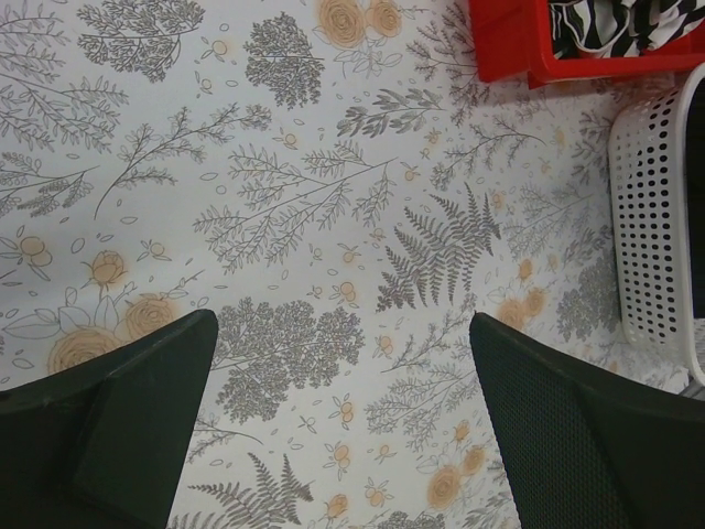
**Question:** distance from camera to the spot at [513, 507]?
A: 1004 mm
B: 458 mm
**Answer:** B: 458 mm

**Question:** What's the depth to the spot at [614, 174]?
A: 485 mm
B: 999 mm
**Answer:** A: 485 mm

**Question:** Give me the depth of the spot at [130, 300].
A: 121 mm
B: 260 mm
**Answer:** B: 260 mm

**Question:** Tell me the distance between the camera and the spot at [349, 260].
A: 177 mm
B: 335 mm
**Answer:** B: 335 mm

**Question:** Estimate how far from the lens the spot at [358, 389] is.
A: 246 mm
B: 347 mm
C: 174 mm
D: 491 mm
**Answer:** B: 347 mm

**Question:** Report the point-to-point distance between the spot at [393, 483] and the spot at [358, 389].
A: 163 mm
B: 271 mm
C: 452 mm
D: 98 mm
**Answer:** D: 98 mm

